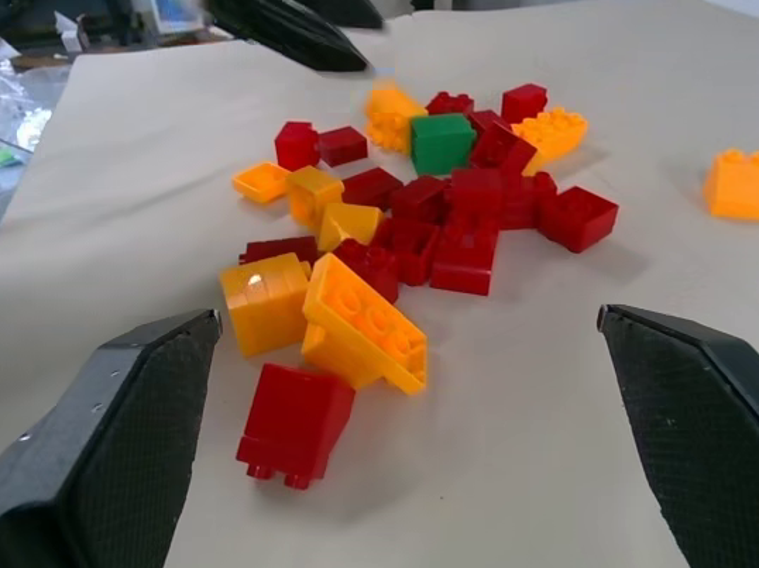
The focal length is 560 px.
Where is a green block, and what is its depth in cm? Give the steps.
Position in the image: (443, 138)
Endpoints: (411, 144), (473, 144)
Size in pixels = 473 - 411 = 62 px
Real size ~ 4.1 cm
Depth = focal length * real size / size in pixels = 560 * 4.1 / 62 = 37.0 cm
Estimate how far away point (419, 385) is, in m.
0.232
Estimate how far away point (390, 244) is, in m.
0.298
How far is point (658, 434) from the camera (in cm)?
8.4
